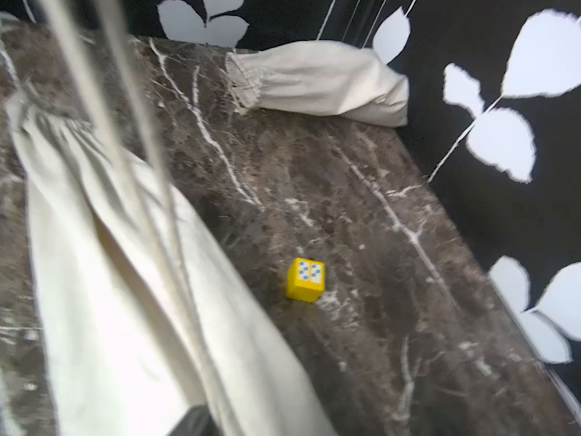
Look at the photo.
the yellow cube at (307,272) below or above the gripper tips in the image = above
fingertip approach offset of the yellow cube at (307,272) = 0.211 m
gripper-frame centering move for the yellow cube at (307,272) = 0.006 m left; 0.099 m down
